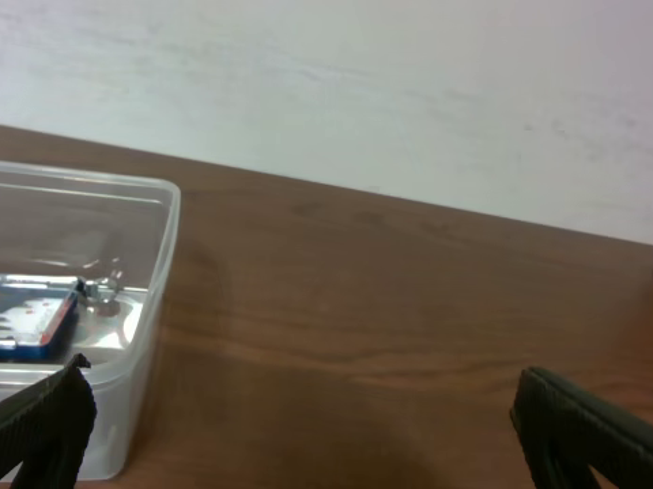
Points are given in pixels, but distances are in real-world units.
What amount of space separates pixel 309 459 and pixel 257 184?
1.259 feet

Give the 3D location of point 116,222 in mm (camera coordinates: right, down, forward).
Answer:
(-161, -17, 328)

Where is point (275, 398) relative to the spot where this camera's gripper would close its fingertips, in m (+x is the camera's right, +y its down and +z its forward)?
(-0.029, 0.070, 0.204)

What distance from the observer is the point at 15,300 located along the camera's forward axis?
0.981 ft

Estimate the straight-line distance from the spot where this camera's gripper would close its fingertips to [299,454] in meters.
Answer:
0.198

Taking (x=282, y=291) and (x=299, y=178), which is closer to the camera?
(x=282, y=291)

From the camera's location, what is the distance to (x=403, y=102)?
21.81 inches

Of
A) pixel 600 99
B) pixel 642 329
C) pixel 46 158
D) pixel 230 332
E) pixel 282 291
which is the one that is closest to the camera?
pixel 230 332

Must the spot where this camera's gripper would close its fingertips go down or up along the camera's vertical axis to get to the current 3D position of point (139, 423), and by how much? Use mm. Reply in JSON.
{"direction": "down", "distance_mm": 75}

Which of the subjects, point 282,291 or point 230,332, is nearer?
point 230,332

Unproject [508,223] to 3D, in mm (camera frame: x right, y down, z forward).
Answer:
(255, -30, 638)

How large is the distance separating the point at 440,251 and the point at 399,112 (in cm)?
18.4

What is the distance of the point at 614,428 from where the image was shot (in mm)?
70

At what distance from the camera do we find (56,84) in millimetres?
532

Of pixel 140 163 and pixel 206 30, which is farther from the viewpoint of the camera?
pixel 140 163

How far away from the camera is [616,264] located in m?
0.596

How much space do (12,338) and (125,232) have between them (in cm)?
10.5

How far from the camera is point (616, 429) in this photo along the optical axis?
70 mm

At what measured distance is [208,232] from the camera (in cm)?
45.7

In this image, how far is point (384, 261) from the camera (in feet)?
1.573

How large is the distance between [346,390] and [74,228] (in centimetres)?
24.0

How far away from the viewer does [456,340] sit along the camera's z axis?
393 millimetres

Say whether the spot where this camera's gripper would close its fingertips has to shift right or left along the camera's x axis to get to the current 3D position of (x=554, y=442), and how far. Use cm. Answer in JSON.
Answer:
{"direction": "right", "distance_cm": 4.7}

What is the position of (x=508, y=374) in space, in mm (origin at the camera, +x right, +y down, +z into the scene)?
(148, 106, 370)

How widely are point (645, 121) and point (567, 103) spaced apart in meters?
0.105

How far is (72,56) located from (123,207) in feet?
1.048

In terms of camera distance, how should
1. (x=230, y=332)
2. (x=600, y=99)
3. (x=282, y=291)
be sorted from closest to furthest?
(x=230, y=332), (x=282, y=291), (x=600, y=99)
